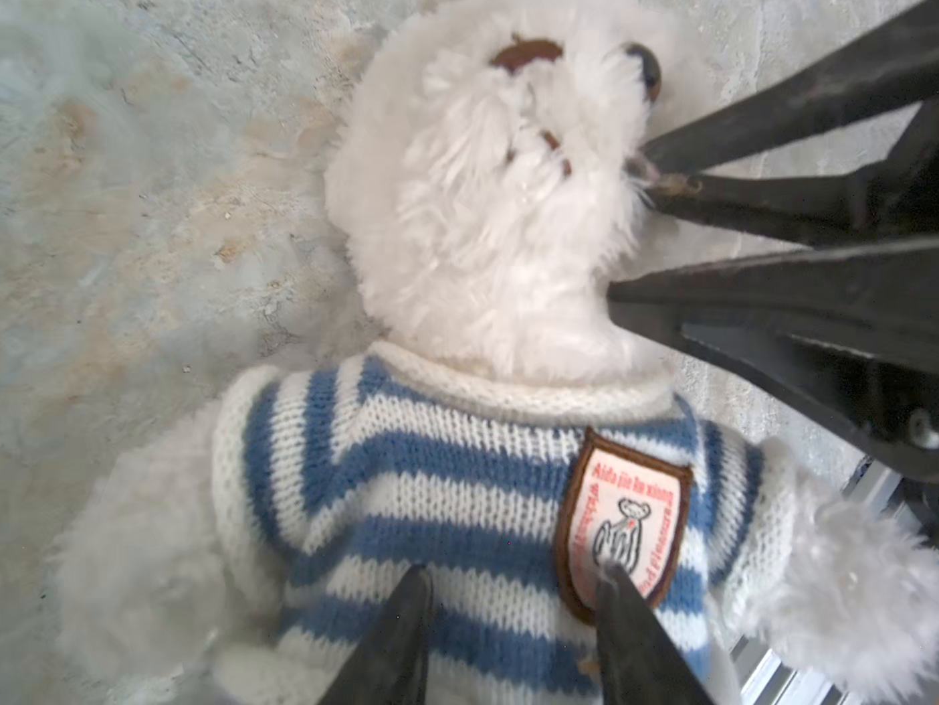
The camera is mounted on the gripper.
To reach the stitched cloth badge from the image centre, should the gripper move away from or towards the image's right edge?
Towards
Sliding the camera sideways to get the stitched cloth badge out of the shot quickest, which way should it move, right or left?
Left
